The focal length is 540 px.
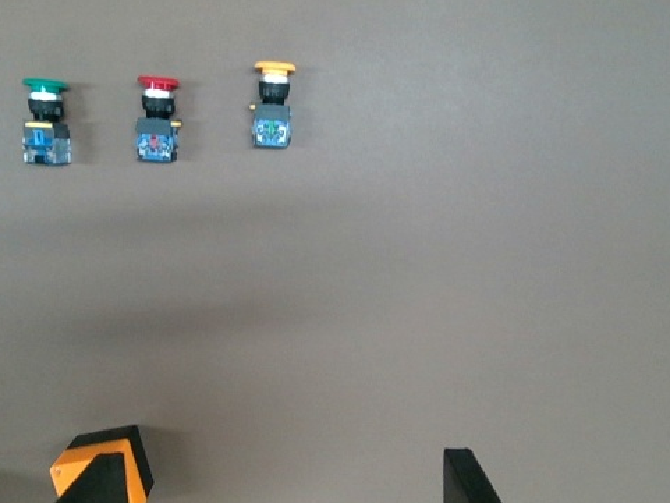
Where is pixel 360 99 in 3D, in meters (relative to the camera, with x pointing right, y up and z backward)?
(0.024, 0.150, -0.536)

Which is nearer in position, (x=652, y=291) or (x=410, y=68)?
(x=410, y=68)

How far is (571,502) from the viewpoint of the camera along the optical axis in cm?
63.5

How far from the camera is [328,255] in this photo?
1.847 feet

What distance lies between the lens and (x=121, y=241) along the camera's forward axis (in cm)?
54.8

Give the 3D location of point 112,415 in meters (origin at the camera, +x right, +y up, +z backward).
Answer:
(-0.246, -0.182, -0.582)

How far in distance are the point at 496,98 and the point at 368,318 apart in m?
0.259

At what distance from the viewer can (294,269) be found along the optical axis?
564 mm

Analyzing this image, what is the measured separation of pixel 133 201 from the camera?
21.31 inches

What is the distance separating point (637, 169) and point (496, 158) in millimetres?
149

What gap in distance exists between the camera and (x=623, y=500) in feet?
2.092

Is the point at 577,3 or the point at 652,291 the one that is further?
the point at 652,291

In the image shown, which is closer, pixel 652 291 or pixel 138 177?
pixel 138 177

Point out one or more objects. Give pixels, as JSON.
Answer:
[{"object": "orange cube", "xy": [74, 464]}]

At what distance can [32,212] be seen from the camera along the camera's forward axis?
0.537 meters

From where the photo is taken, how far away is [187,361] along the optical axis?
22.66 inches

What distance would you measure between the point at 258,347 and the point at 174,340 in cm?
9.0

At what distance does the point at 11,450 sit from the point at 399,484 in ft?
1.439
